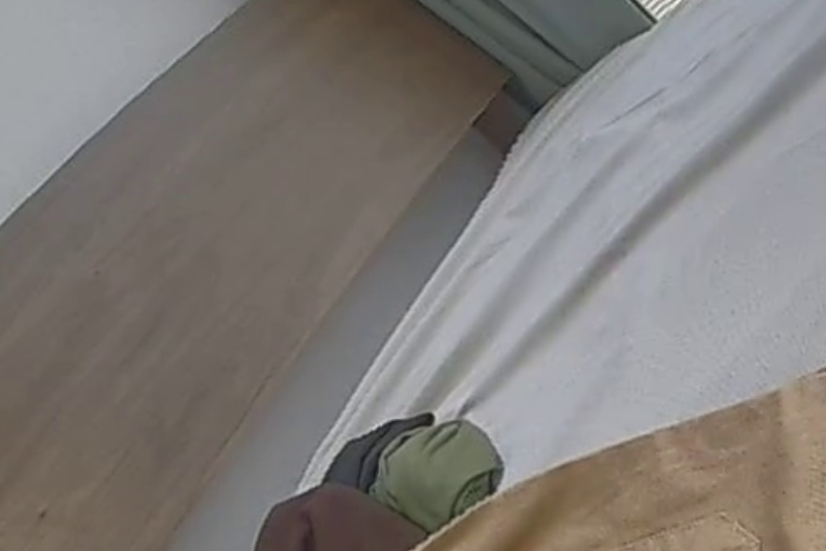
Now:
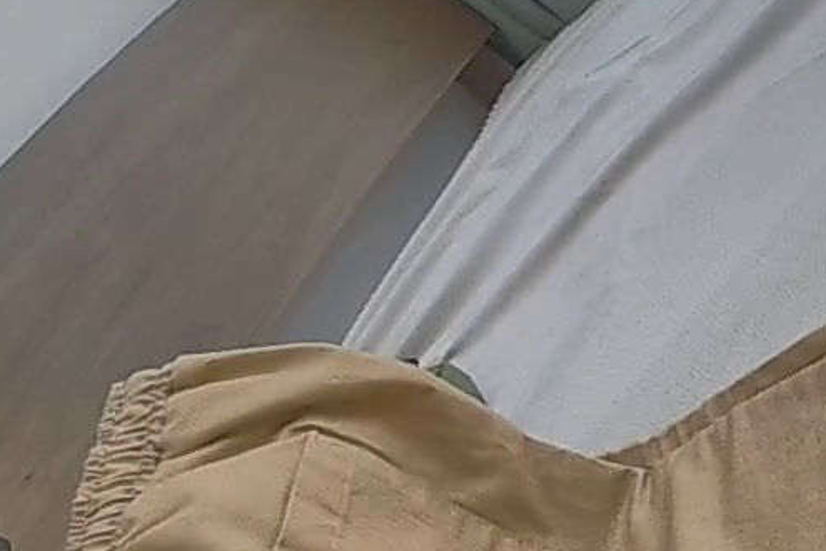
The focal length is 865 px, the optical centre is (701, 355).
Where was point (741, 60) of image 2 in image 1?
[758, 121]
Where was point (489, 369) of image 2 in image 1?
[507, 423]
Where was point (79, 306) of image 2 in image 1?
[95, 346]
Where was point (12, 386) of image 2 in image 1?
[28, 425]
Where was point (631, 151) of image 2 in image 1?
[649, 208]
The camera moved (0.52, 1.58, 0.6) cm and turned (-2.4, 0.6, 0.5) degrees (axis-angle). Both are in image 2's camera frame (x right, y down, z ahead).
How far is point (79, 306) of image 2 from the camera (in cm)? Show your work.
In image 1: (95, 346)
Lens distortion: too large to triangulate
Estimated depth ≈ 87.9 cm
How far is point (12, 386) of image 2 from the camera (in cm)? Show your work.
In image 1: (28, 425)
Lens distortion: too large to triangulate
Estimated depth ≈ 80.5 cm
